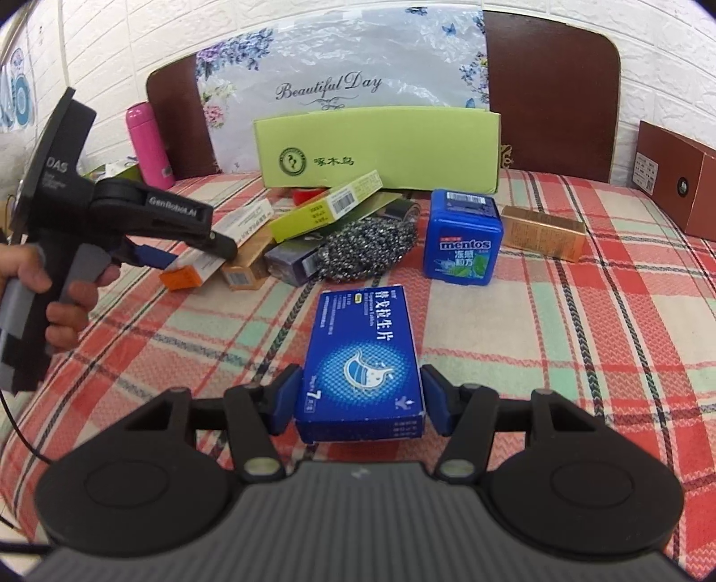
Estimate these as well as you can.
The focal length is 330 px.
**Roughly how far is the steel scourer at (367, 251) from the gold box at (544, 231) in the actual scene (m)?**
0.158 m

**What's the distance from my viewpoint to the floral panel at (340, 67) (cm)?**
41.4 cm

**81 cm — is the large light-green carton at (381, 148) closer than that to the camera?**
Yes

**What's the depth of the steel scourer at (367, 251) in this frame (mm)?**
240 mm

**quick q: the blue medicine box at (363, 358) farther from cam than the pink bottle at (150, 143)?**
No

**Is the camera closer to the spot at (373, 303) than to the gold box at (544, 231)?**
Yes

